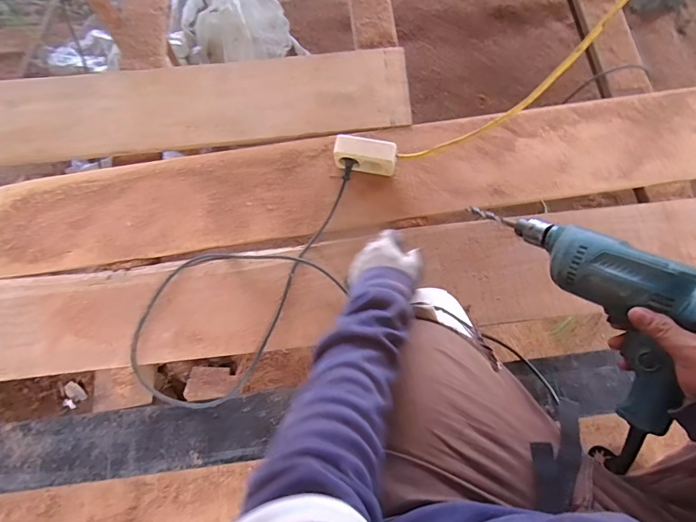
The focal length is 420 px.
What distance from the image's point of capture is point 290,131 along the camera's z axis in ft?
2.73

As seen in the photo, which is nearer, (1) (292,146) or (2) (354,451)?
(2) (354,451)

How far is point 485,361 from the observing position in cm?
49.7

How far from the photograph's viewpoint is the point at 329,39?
2.29 meters

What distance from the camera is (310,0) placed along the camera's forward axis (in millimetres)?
2301

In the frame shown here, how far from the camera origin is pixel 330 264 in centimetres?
72.5

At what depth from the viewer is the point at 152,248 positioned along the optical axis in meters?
0.78

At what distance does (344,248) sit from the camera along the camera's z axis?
740 millimetres

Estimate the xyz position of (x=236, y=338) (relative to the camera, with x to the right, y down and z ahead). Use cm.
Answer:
(-17.9, 12.7, 70.2)

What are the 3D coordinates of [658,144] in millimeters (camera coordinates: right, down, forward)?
(603, -227, 754)

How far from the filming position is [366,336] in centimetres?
42.6

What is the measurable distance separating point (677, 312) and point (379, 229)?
47.7 centimetres

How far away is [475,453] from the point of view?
0.41m

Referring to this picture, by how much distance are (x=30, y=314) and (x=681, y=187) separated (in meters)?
1.16

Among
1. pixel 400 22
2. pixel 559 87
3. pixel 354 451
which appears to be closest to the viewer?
pixel 354 451

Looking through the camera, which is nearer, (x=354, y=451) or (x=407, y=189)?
(x=354, y=451)

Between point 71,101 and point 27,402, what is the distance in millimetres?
1294

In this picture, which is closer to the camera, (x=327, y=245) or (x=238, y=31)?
(x=327, y=245)

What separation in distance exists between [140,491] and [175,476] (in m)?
0.06

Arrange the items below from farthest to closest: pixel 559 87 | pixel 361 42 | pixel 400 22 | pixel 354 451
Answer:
pixel 400 22 → pixel 559 87 → pixel 361 42 → pixel 354 451

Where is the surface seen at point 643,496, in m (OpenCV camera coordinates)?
(0.291, 0.231, 0.383)

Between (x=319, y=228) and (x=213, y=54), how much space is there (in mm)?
1659

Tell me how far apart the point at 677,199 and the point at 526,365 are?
0.43m
